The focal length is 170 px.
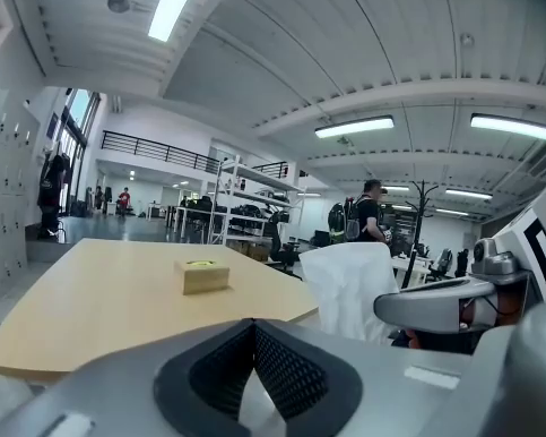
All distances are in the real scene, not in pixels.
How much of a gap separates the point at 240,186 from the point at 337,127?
1803 mm

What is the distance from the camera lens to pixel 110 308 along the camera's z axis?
250 millimetres

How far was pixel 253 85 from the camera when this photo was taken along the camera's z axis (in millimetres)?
2103

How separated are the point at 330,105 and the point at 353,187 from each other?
3.608 meters

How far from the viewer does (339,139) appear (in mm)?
2717

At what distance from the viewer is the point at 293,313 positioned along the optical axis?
18.06 inches

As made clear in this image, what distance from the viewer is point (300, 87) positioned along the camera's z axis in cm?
206.4

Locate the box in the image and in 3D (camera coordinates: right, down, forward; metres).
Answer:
[205,277], at (-0.206, 0.181, 0.475)

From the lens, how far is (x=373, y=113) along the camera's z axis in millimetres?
2217

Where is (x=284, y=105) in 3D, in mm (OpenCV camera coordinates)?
(210, -1794, 2523)

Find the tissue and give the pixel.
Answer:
(347, 288)

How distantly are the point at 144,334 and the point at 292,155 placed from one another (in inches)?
175.79

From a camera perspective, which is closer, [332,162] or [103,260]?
[103,260]

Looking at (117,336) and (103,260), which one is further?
(103,260)

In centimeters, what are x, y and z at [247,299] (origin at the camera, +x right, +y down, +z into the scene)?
(-7.8, 25.0, 48.7)

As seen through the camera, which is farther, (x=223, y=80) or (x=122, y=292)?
(x=223, y=80)

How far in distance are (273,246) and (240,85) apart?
2.564 metres

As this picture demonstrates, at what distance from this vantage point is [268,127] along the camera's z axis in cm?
309.2

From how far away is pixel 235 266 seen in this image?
812 mm
